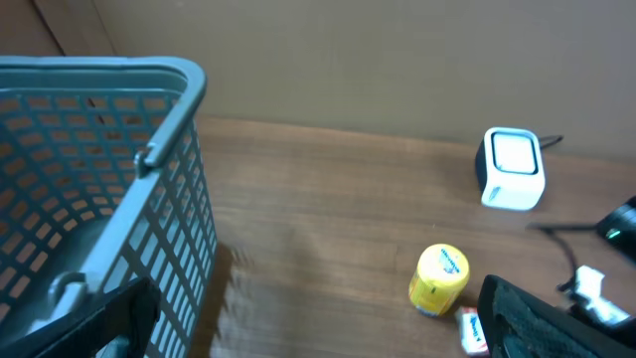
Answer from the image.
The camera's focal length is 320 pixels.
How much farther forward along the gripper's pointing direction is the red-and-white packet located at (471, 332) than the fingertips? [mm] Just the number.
191
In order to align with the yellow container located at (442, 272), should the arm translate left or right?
right
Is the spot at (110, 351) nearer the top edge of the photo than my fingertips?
no
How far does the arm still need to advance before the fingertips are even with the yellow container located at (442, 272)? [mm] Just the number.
211
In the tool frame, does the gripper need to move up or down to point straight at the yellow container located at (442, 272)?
down
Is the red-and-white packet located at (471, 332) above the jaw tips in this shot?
no
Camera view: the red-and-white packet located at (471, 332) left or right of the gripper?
right
